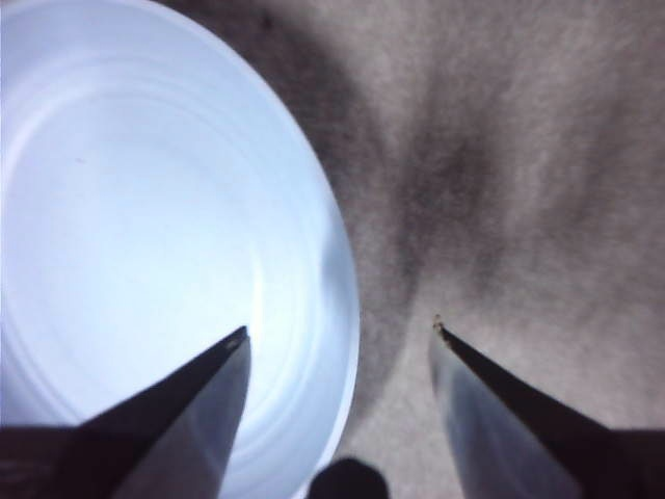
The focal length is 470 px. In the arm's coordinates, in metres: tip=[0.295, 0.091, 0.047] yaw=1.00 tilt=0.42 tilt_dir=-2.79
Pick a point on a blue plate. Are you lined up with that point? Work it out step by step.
Blue plate: pixel (125, 208)
Where the gripper would land: (362, 341)
Error right in the image ≈ -0.100 m
Error up in the image ≈ 0.037 m
Image right, in the arm's axes = (cos(yaw), sin(yaw)) = (cos(1.00), sin(1.00)) = (0.540, 0.841)
Image up, in the arm's axes = (-sin(yaw), cos(yaw)) = (-0.841, 0.540)
Move = error right × image right + error up × image up = -0.100 × (0.540, 0.841) + 0.037 × (-0.841, 0.540) = (-0.085, -0.064) m
Goal = tip + move = (0.295, 0.091) + (-0.085, -0.064) = (0.210, 0.027) m
Distance to move = √((-0.085)² + (-0.064)²) = 0.106 m
Lined up (within 0.02 m)? 0.106 ≥ 0.02, so no
